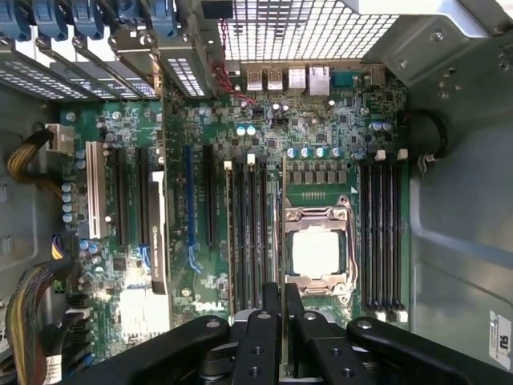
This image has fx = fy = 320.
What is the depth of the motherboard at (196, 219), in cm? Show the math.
True span ≈ 31.1 cm
Endpoints: (75, 233), (407, 195)
Span in pixels = sqrt((407 - 75)^2 + (233 - 195)^2) = 334 px
Distance = focal length * true span / span in pixels = 320 * 31.1 / 334 = 29.8 cm
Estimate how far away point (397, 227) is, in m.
0.297
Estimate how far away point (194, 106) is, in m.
0.291
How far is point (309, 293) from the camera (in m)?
0.294
